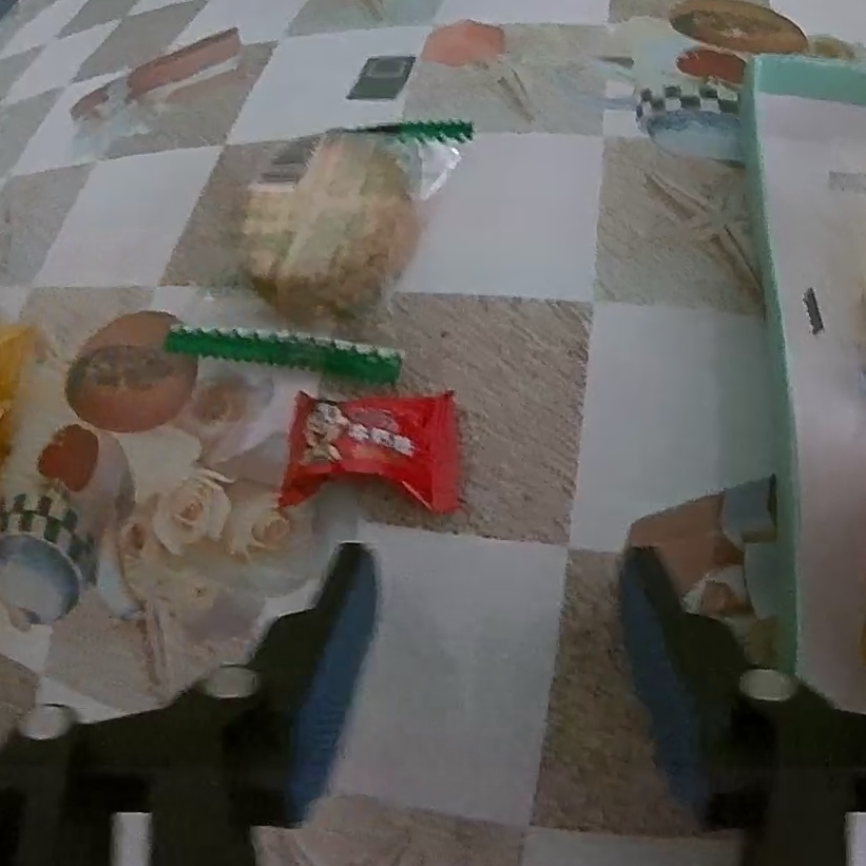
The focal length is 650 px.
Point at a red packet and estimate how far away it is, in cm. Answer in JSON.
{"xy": [388, 438], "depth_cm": 13.7}
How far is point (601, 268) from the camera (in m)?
0.163
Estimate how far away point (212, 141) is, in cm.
20.8
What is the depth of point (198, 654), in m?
0.132
